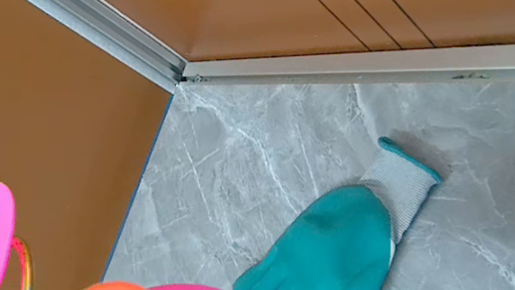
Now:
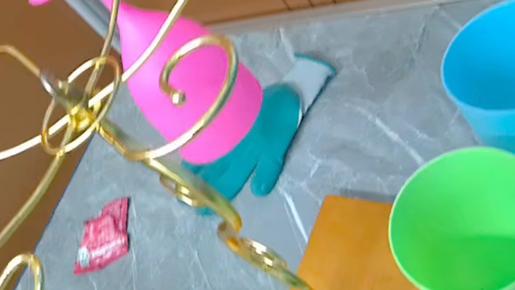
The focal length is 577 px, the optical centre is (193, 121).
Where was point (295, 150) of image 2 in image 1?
out of view
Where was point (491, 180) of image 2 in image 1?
out of view
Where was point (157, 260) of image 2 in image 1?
out of view
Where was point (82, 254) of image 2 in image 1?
out of view
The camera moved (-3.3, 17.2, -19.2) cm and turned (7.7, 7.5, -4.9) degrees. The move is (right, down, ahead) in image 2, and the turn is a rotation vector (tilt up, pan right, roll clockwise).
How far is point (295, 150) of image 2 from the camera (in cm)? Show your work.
In image 1: out of view, so can't triangulate
Depth by eye ≈ 64.0 cm
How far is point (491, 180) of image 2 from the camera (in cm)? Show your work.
In image 1: out of view, so can't triangulate
Depth by eye ≈ 33.5 cm
